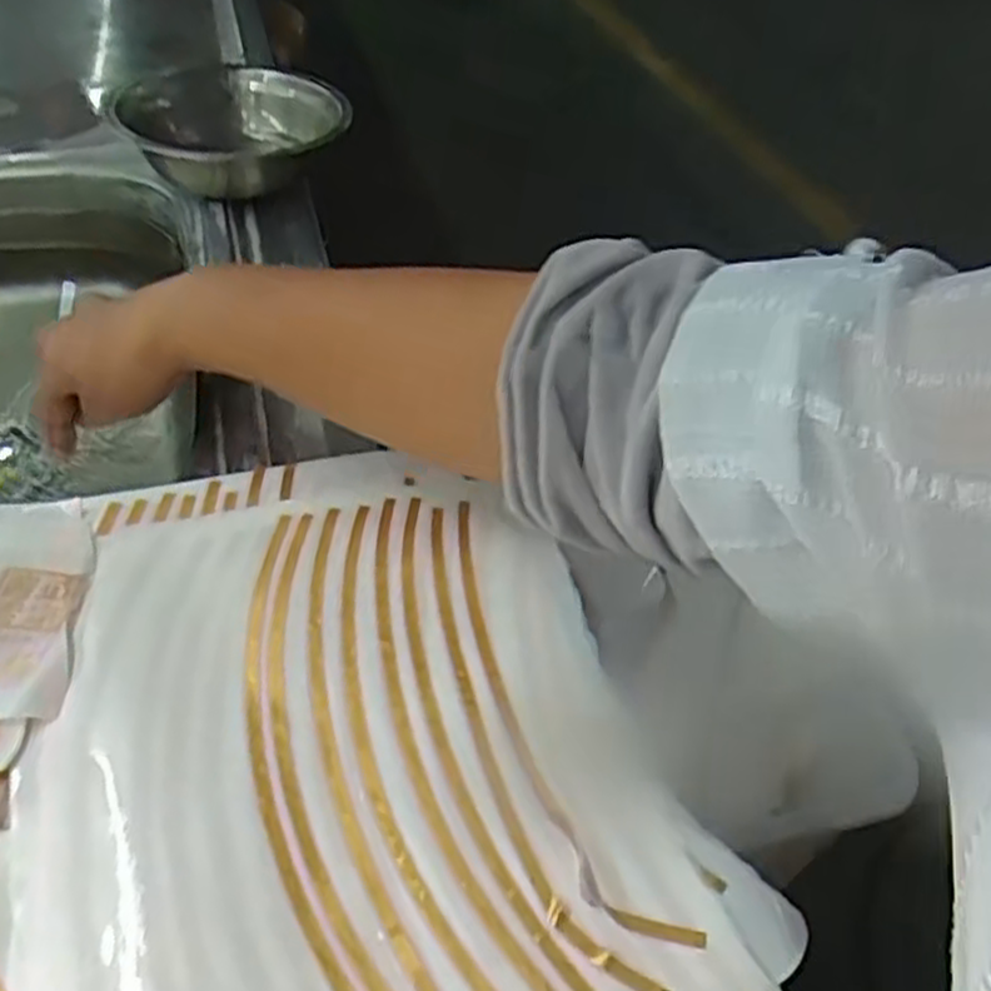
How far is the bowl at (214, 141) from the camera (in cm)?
69.5
